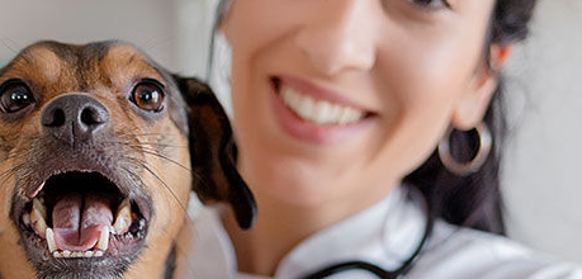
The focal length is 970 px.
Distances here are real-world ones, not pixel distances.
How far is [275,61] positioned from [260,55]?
3 cm

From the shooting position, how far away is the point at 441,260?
128cm

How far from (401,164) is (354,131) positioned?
4.5 inches

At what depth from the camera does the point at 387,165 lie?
4.06 ft

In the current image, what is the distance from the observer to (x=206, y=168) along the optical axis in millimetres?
1116

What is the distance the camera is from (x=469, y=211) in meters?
1.51

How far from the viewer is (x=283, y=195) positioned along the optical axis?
120 centimetres

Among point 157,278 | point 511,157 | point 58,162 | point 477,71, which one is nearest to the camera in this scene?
point 58,162

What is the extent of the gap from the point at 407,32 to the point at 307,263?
33 centimetres

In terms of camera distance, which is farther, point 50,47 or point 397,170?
point 397,170

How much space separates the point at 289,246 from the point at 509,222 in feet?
2.06

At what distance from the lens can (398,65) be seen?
1.16 m

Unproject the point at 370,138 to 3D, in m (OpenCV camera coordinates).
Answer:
(0.10, 0.00, 1.19)

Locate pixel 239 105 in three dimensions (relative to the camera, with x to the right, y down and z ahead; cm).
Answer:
(-7, -4, 127)

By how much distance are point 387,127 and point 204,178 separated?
9.3 inches

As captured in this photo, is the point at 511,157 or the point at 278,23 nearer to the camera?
the point at 278,23

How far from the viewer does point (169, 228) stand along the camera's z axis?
3.31ft

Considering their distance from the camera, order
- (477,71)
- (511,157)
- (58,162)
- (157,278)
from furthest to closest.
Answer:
(511,157)
(477,71)
(157,278)
(58,162)

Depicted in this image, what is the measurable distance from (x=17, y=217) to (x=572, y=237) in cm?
184

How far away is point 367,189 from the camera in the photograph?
1.33m

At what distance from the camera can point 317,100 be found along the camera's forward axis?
1.16m

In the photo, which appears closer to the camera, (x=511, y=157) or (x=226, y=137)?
(x=226, y=137)

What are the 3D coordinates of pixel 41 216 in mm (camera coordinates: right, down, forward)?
(-237, 72, 904)
